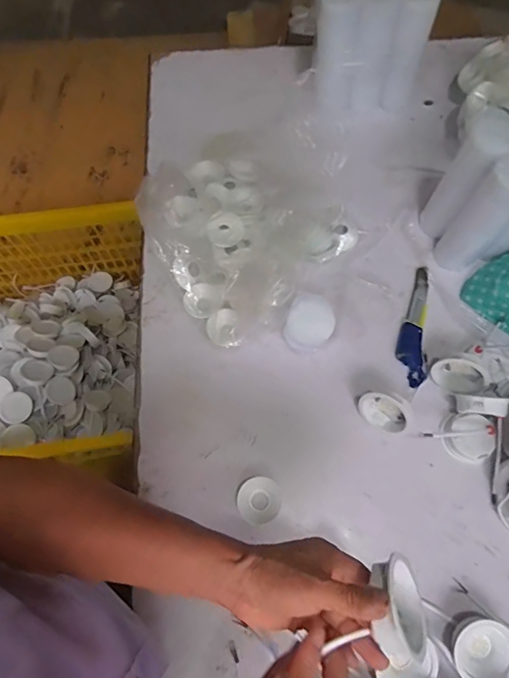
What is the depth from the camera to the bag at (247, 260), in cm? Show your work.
Edge pixels: (164, 165), (275, 322)
Physical size parallel to the image plane ≈ 30.3 cm
Apparent size = √((275 − 164)² + (322 − 165)²) = 192 px
Focal length ≈ 450 px
Distance from the camera = focal length × physical size ÷ apparent size = 450 × 30.3 ÷ 192 = 71.0 cm
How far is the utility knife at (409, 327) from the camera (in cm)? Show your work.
Edge pixels: (418, 268), (415, 389)
Physical size parallel to the image plane ≈ 18.3 cm
Apparent size = √((418 − 415)² + (389 − 268)²) = 121 px
Distance from the camera = focal length × physical size ÷ apparent size = 450 × 18.3 ÷ 121 = 68.1 cm
